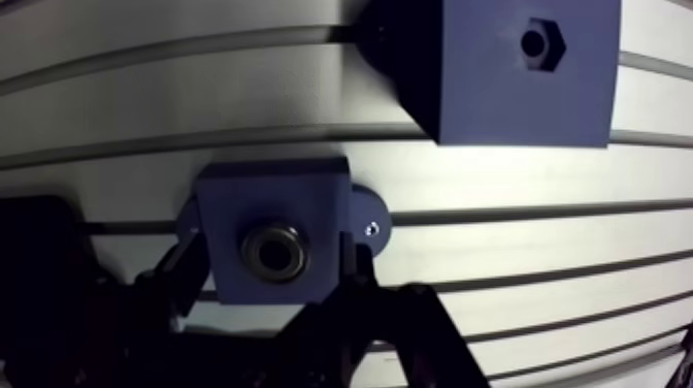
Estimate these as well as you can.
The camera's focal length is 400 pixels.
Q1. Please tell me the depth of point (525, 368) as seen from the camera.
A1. roughly 288 mm

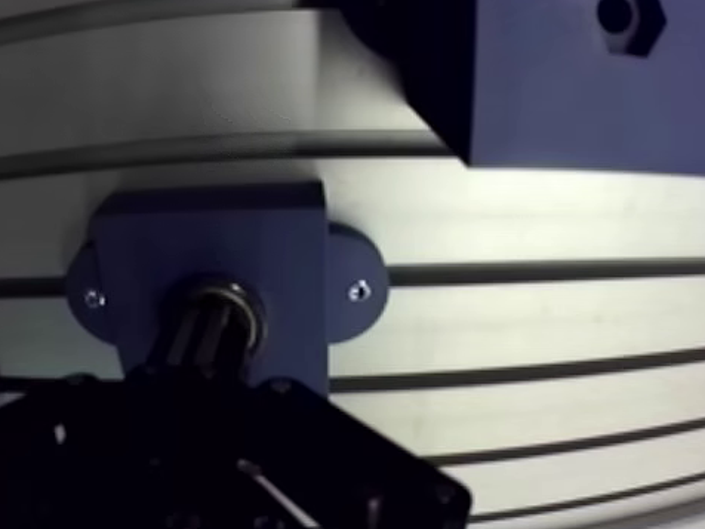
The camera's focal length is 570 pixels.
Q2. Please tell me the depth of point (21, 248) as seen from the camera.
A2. roughly 192 mm

